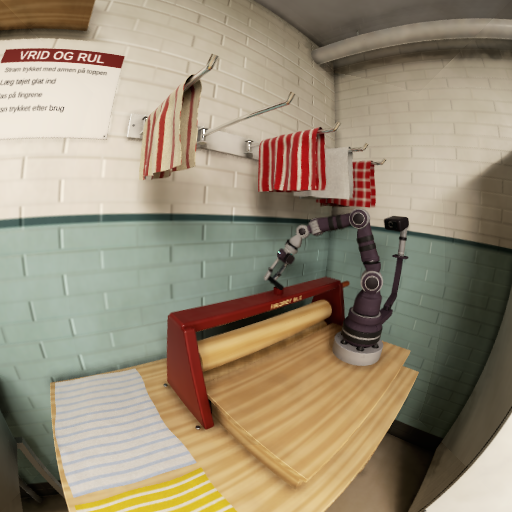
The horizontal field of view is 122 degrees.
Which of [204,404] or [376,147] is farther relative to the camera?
[376,147]

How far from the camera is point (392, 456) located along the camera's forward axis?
88.5 cm

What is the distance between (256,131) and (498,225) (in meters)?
1.156

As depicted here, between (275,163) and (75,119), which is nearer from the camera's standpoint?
(75,119)

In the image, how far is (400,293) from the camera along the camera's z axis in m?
1.078

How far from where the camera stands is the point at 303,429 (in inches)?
16.08

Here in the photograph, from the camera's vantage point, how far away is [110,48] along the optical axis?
45.1 centimetres

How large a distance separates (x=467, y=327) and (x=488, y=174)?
2.356 feet

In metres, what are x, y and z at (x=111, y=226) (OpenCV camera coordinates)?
(-0.421, -0.086, 0.612)

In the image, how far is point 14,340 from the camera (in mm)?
423

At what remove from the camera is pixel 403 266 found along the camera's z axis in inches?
41.76

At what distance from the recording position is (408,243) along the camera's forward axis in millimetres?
1033

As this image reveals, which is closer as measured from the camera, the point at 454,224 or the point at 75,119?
the point at 75,119

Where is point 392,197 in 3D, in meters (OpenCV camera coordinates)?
(0.699, -0.300, 1.074)

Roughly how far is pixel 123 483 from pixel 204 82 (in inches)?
46.15

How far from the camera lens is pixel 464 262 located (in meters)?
0.817

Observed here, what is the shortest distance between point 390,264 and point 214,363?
998 millimetres

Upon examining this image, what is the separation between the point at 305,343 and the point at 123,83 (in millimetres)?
1041

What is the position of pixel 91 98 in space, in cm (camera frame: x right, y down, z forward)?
(-47.3, -45.3, 47.3)

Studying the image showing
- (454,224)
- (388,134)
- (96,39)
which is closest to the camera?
(96,39)

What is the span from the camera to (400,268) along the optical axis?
884 millimetres

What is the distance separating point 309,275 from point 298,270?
0.114 meters

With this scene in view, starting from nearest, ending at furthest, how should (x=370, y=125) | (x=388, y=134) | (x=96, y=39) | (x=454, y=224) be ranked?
1. (x=96, y=39)
2. (x=454, y=224)
3. (x=388, y=134)
4. (x=370, y=125)
